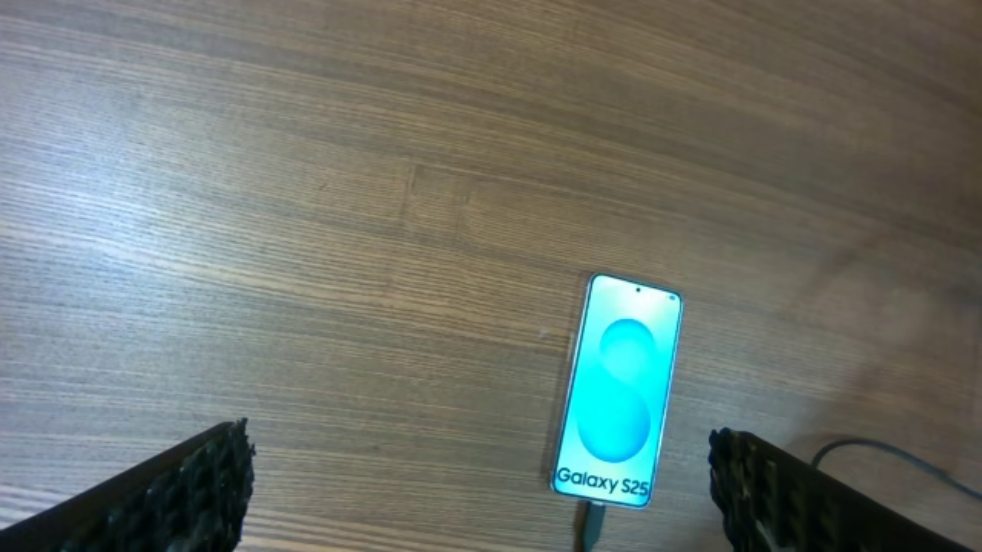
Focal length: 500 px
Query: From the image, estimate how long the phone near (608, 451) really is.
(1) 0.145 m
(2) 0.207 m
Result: 1
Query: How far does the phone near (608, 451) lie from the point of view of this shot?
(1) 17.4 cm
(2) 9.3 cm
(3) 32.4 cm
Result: 3
